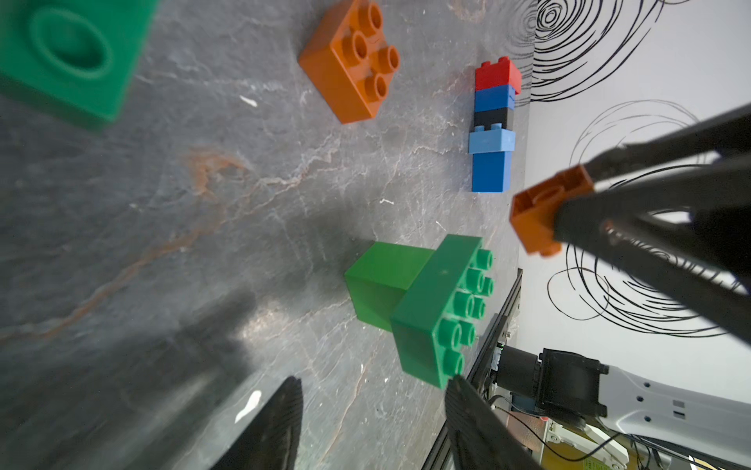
[INFO] tool-frame move to the top orange-brown brick at <348, 61> (metres): 0.009 left, 0.099 up and 0.054 forward
[INFO] gripper-frame up/down to the green square brick at <71, 44> (metres): 0.095 up
[INFO] the green square brick at <71, 44> left or right of hand: left
